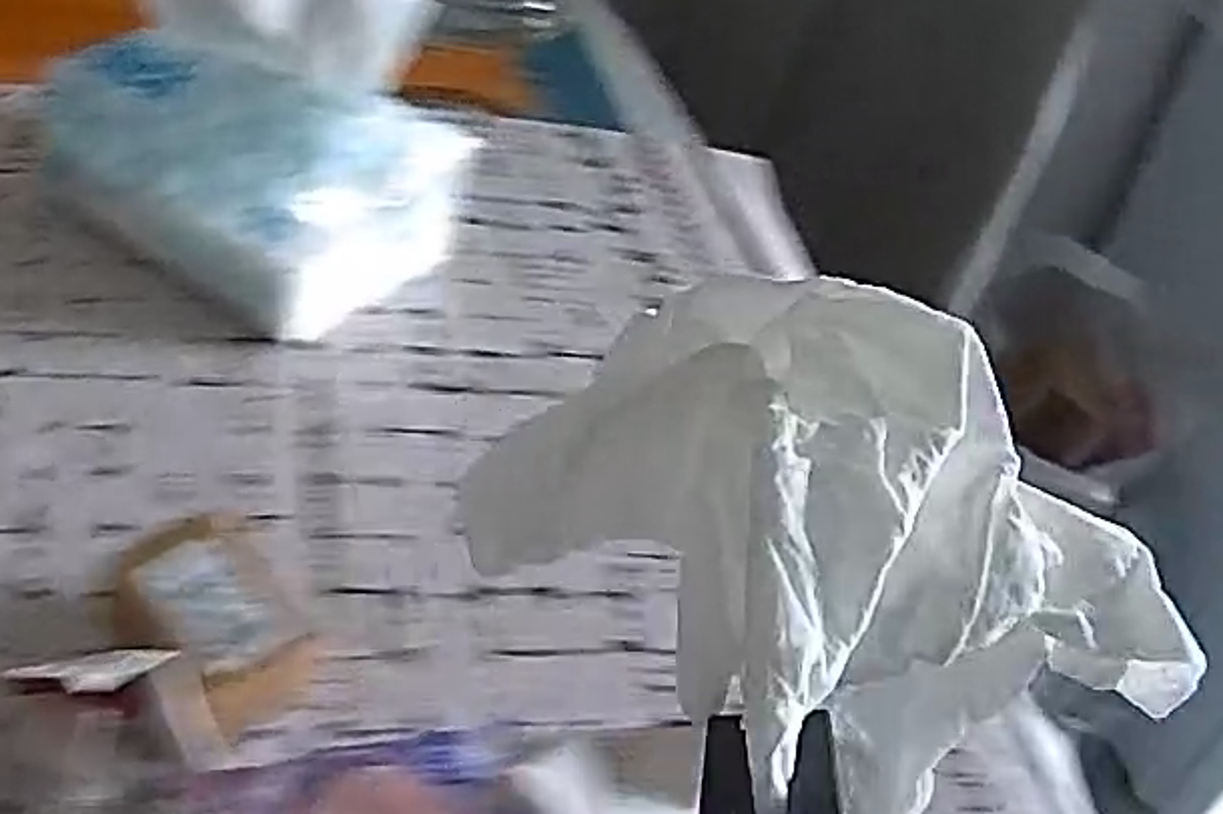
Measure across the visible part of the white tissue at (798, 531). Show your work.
True size ≈ 6.2 cm
Edge pixels: (621, 333), (971, 725)
Apparent size = √((971 - 621)² + (725 - 333)²) = 526 px
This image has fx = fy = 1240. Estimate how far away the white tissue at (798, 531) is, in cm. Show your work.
Depth = focal length × true size / apparent size = 1240 × 6.2 / 526 = 14.6 cm
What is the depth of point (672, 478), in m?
0.140
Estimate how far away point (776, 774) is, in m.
0.115
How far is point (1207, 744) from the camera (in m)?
1.254
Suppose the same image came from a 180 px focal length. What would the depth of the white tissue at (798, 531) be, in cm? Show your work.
Depth = focal length × true size / apparent size = 180 × 6.2 / 526 = 2.1 cm
